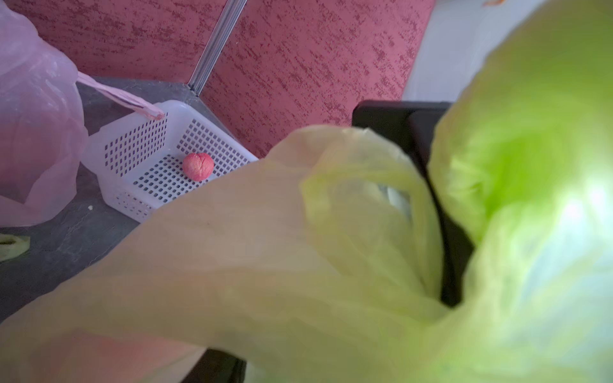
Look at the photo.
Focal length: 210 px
distance from the white basket at <139, 139> to the peach at <198, 166> is roughly 110 millimetres
Looking through the camera, the white basket at <139, 139> is about 386 millimetres away.
Depth-wise, of the spot at <295, 20> and the spot at <117, 134>, the nearer is the spot at <117, 134>.
